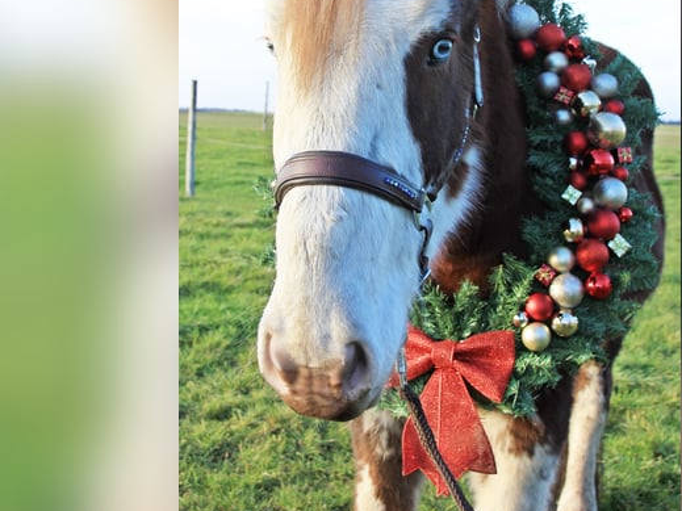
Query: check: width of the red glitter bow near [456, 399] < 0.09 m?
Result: no
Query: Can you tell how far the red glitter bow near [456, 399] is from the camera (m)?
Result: The distance between the lens and the red glitter bow near [456, 399] is 1.54 m.
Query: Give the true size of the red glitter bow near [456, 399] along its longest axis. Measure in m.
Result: Based on the photo, the length of the red glitter bow near [456, 399] is estimated at 0.26 m.
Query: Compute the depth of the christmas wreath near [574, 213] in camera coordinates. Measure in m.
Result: The z-distance from the camera to the christmas wreath near [574, 213] is 1.57 m.
